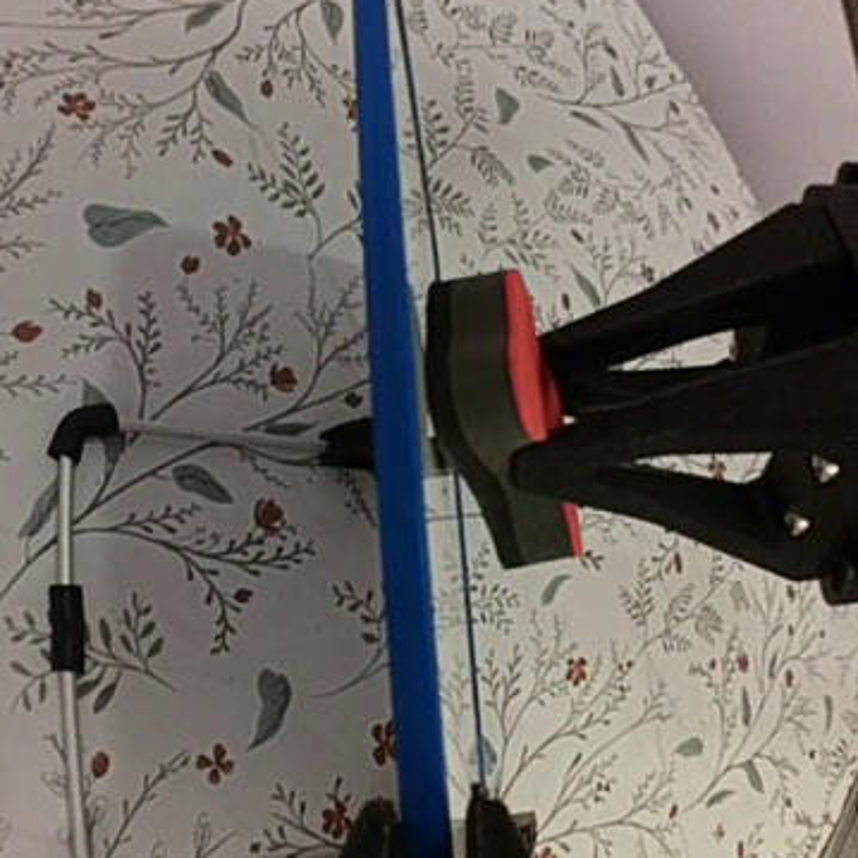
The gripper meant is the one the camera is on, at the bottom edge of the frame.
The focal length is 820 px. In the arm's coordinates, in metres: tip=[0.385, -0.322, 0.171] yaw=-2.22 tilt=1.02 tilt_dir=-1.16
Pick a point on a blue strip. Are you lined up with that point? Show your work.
Blue strip: pixel (388, 302)
Spot straight below the gripper: (91, 760)
Gap right in the picture ≈ -0.014 m, after correcting for the viewing angle (in raw pixels, the point is right of the landing spot)
Gap up in the picture ≈ 0.066 m
Picture right, in the arm's axes = (cos(yaw), sin(yaw)) = (cos(-2.22), sin(-2.22)) = (-0.605, -0.797)
Picture up, in the arm's axes = (-sin(yaw), cos(yaw)) = (0.797, -0.605)
Move = gap right × picture right + gap up × picture up = -0.014 × (-0.605, -0.797) + 0.066 × (0.797, -0.605) = (0.061, -0.029) m
New position = tip + move = (0.385, -0.322) + (0.061, -0.029) = (0.446, -0.351) m
Length of the move = √(0.061² + (-0.029)²) = 0.068 m
Lined up (within 0.02 m)? 0.068 ≥ 0.02, so no
